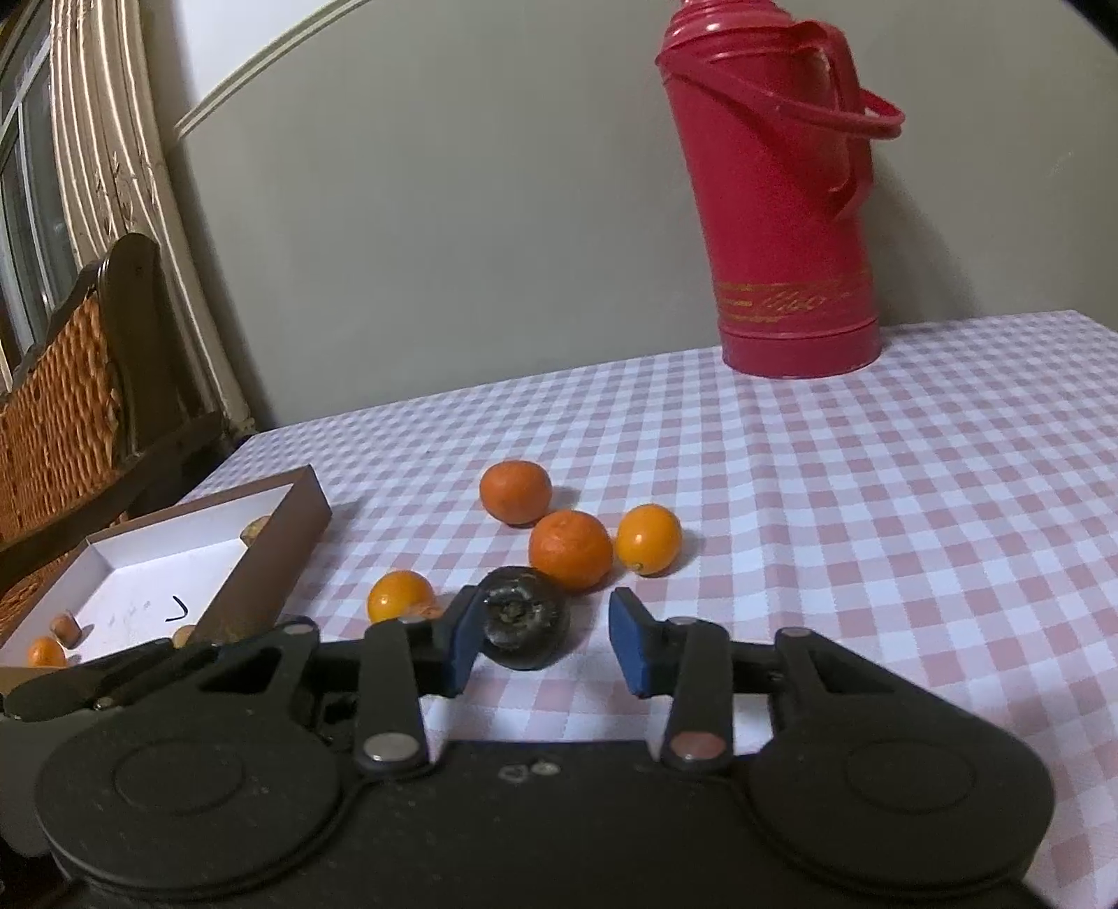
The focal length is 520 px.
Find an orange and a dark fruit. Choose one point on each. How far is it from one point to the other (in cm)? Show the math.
Orange: at (568, 544), depth ≈ 22.7 cm
Dark fruit: at (530, 617), depth ≈ 19.9 cm
Offset across the image ≈ 3.0 cm
Depth offset = 22.7 − 19.9 = 2.8 cm
Distance = √(offset across the image² + depth offset²) = √(3.0² + 2.8²) = 4.1 cm
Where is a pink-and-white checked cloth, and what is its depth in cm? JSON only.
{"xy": [922, 509], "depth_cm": 20.8}
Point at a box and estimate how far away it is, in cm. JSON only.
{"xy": [141, 579], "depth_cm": 37.0}
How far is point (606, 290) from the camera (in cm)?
53.7
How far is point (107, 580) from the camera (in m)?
0.387
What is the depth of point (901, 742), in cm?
4.9
